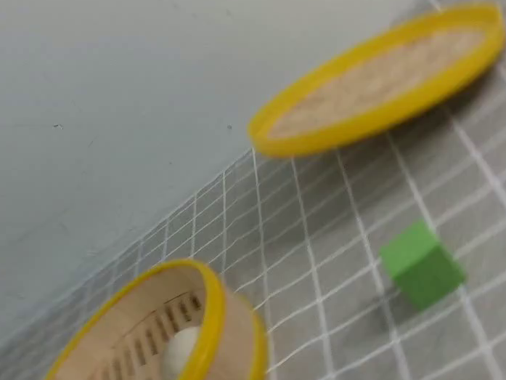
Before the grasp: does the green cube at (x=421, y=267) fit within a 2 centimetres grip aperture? Nope.
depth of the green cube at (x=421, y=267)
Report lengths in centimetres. 40.6 centimetres.
